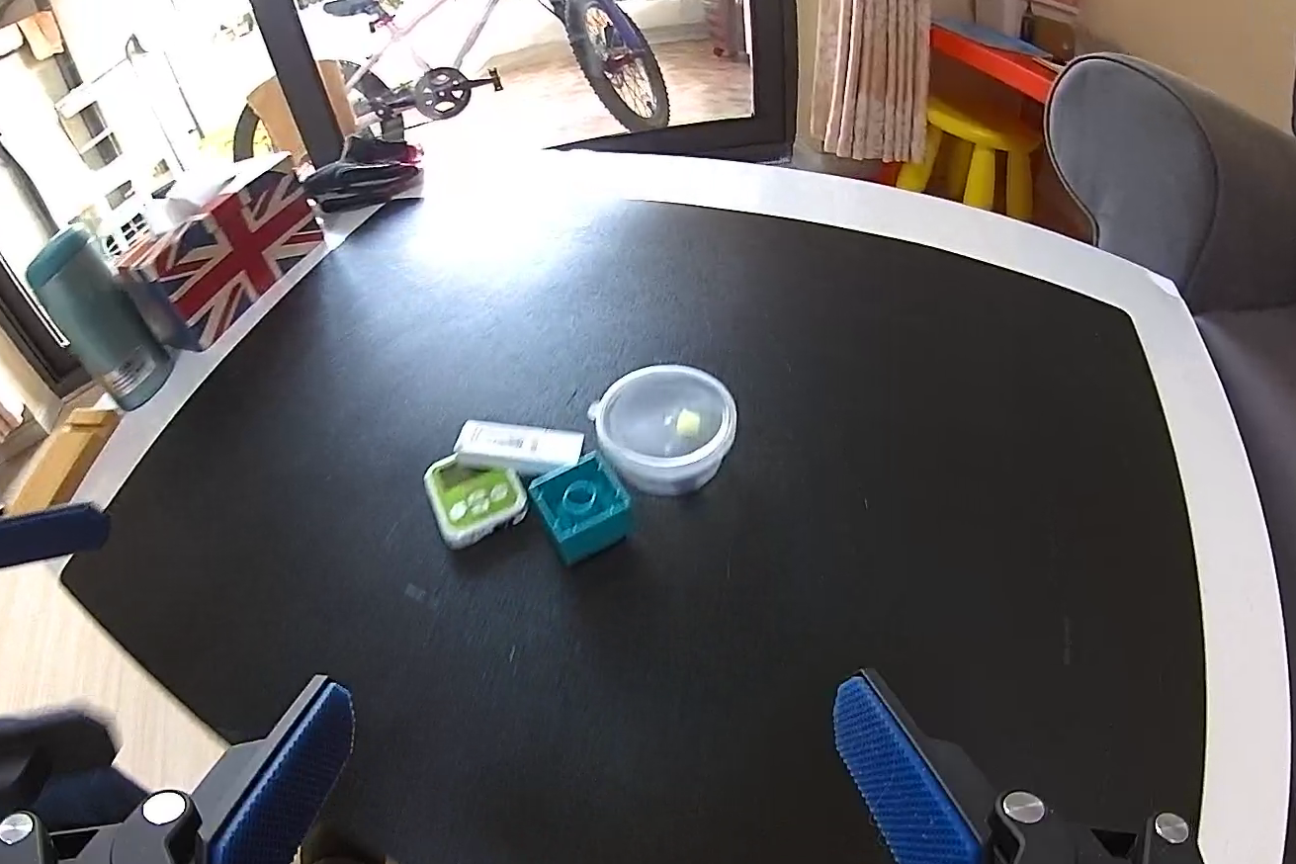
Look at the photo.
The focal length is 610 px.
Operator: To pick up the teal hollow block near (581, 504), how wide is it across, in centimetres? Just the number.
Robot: 3.4
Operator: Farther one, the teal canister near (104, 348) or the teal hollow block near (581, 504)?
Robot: teal canister
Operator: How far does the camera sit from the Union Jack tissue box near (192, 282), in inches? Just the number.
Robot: 14.9
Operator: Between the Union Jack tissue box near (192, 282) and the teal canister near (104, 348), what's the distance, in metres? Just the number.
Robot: 0.089
